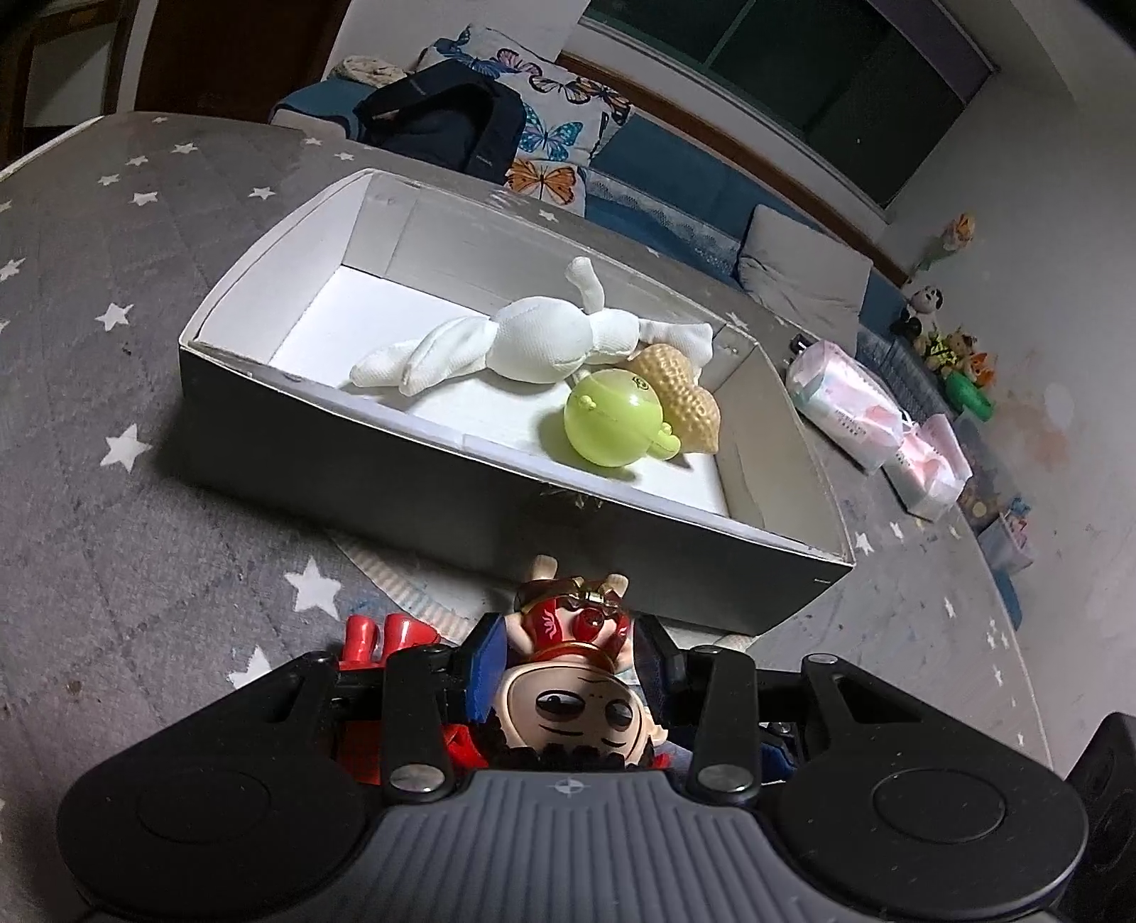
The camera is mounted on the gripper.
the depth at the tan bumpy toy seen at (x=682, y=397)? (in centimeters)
Maybe 29.0 cm.
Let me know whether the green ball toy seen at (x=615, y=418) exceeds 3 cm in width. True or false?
True
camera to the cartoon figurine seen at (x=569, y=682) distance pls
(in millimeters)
About 144 mm.
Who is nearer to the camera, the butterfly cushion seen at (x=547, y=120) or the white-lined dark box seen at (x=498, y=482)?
The white-lined dark box is closer.
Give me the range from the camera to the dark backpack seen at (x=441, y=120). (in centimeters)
The camera is 95.9 cm from the dark backpack seen at (x=441, y=120).
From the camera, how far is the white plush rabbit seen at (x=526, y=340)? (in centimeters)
Roughly 25.6 cm.
